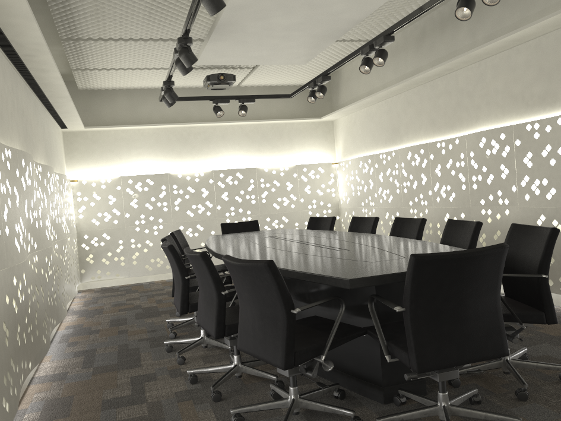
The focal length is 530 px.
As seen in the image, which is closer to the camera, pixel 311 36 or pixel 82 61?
pixel 311 36

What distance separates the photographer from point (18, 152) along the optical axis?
315 centimetres

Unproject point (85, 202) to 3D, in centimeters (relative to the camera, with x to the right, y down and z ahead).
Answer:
(-245, -10, 660)

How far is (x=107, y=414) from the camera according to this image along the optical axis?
8.47 feet

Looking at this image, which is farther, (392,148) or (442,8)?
(392,148)

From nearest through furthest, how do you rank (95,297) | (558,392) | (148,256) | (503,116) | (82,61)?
(558,392), (503,116), (82,61), (95,297), (148,256)

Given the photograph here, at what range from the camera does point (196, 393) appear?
9.11ft

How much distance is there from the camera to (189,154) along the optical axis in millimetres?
7115

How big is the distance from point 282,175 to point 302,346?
17.8ft

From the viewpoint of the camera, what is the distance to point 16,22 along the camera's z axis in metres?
2.76

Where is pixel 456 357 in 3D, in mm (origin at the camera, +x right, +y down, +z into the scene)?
(661, 552, 1983)

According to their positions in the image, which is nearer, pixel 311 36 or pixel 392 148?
pixel 311 36

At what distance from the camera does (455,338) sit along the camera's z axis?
198 centimetres

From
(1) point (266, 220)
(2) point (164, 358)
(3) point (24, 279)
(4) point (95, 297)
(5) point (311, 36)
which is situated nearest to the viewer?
(3) point (24, 279)

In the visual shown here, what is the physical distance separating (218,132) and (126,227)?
178 cm

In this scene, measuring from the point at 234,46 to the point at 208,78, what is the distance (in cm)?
182

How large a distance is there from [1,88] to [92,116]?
3.71m

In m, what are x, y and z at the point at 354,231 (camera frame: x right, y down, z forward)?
(0.66, 0.19, 4.76)

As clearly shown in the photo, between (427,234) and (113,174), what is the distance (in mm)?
4003

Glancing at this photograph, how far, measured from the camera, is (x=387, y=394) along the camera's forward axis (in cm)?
244

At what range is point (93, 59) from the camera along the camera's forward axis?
5.21 m

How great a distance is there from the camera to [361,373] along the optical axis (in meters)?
2.56

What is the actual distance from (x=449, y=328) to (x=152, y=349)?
2358 mm
